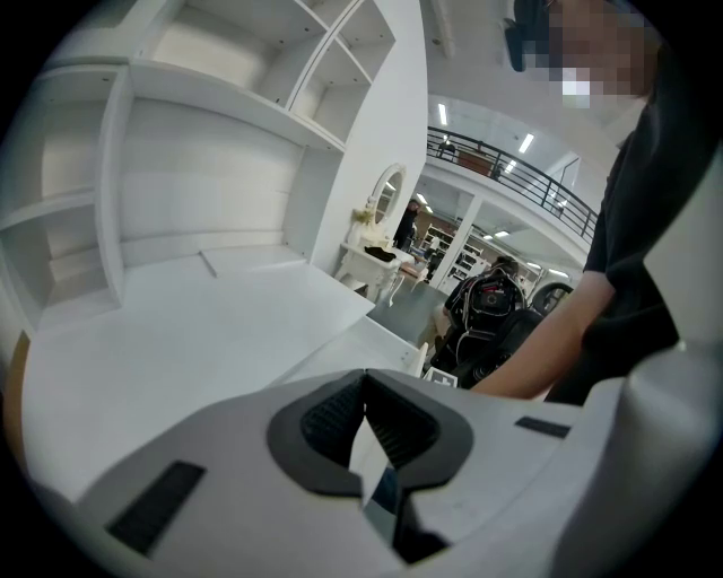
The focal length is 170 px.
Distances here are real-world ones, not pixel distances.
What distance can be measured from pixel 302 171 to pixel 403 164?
1144mm

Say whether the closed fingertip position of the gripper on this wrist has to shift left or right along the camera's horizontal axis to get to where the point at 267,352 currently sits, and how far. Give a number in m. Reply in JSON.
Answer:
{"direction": "left", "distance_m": 0.202}

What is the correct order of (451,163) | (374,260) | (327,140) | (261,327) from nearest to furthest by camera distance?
(261,327) → (327,140) → (374,260) → (451,163)

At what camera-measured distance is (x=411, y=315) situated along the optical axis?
2.342 metres

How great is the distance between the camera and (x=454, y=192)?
361.6cm

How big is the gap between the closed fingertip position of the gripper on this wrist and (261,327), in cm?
34.7

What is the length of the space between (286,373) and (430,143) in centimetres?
494.3

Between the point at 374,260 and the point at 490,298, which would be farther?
the point at 374,260

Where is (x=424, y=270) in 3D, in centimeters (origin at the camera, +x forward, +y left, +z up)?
(171.7, -65.1, 19.7)

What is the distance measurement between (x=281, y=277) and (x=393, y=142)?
53.56 inches

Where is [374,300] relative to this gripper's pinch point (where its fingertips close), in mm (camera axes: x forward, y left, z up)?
(1208, -91, -38)

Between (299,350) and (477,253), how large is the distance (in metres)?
4.882

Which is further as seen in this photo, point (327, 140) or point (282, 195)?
point (282, 195)

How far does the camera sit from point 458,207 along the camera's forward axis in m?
3.829

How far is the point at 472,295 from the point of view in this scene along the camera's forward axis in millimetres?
840

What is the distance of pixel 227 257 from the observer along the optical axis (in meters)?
0.514

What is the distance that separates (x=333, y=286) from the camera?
662 millimetres

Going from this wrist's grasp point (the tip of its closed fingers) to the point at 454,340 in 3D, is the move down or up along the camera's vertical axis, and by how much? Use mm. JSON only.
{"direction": "down", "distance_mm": 247}

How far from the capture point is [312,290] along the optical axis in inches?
22.60

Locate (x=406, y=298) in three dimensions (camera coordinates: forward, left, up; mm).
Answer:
(2759, -731, -156)

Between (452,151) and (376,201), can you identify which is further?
(452,151)

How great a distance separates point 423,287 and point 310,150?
11.392 feet

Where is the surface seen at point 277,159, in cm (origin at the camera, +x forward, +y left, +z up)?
(54.8, 34.0, 52.3)

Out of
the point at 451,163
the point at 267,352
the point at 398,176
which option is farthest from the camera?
the point at 451,163

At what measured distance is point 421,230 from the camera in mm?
4519

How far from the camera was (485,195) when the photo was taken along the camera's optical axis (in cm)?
293.1

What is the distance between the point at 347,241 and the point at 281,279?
34.04 inches
